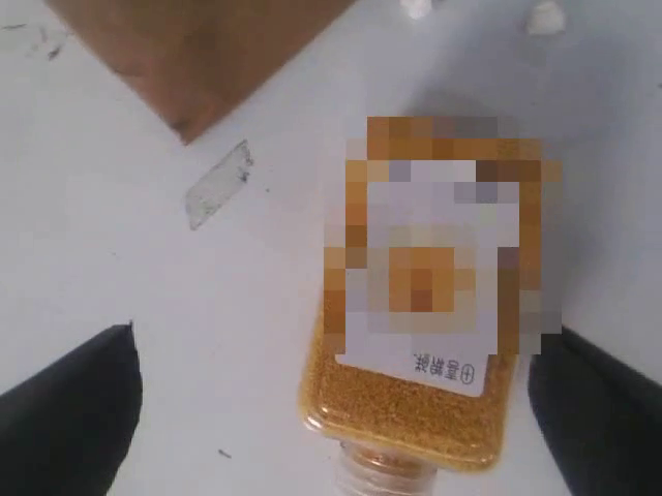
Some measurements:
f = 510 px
<question>is the spot at (x=498, y=229) behind the paper bag at pixel (x=198, y=53) depth-wise
[A] Yes
[B] No</question>
<answer>[B]</answer>
<question>Which one is closer to the lens, the spot at (x=48, y=58) or the bottle at pixel (x=424, y=311), in this image?
[A] the bottle at pixel (x=424, y=311)
[B] the spot at (x=48, y=58)</question>
<answer>[A]</answer>
<question>Which one is closer up, the spot at (x=447, y=255) or the spot at (x=164, y=399)?
[A] the spot at (x=447, y=255)
[B] the spot at (x=164, y=399)</question>
<answer>[A]</answer>
<question>What distance separates the paper bag at pixel (x=198, y=53) from the bottle at pixel (x=424, y=311)?
[A] 7.4 cm
[B] 15.5 cm
[C] 1.7 cm
[D] 3.6 cm</question>
<answer>[B]</answer>
<question>Checking: how far is the spot at (x=498, y=229) from the spot at (x=583, y=341)?
[A] 14.6 cm
[B] 9.5 cm
[C] 6.2 cm</question>
<answer>[B]</answer>
<question>Give me the depth of the spot at (x=334, y=173).
[A] 27.6 cm
[B] 49.1 cm
[C] 15.5 cm
[D] 87.4 cm</question>
<answer>[A]</answer>
<question>Estimate depth: the spot at (x=583, y=341).
[A] 105.0 cm
[B] 48.7 cm
[C] 10.5 cm
[D] 22.6 cm</question>
<answer>[C]</answer>
